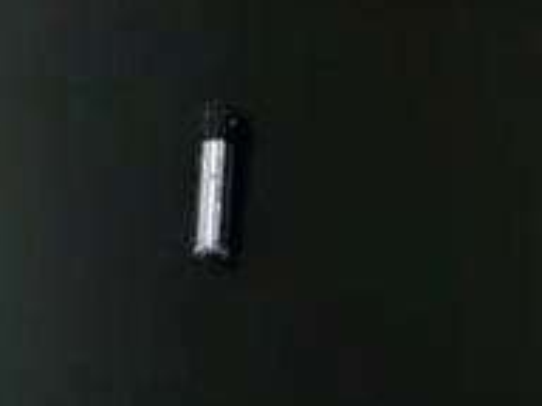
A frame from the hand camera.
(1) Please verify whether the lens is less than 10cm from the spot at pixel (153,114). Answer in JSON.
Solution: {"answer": false}
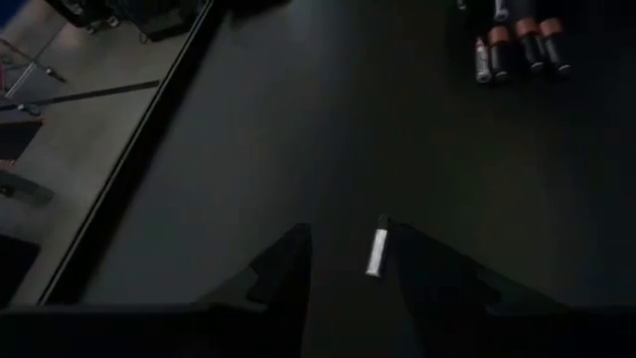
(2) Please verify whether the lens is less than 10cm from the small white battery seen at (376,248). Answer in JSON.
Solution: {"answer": false}
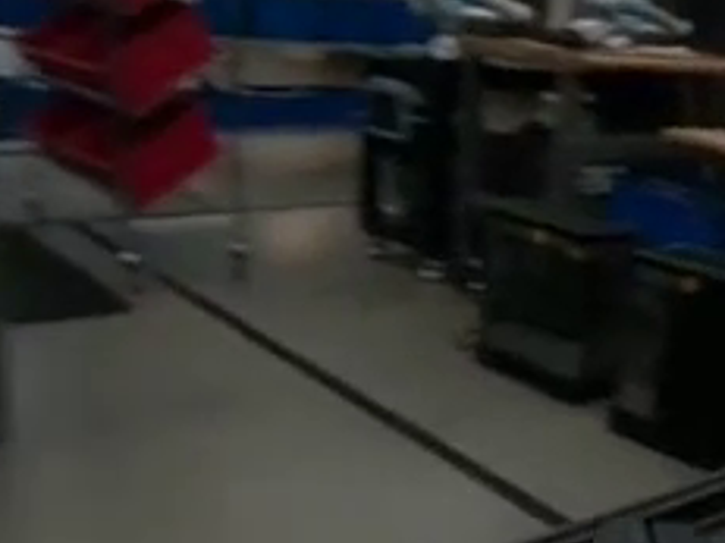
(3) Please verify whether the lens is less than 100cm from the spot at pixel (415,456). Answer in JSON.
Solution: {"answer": false}
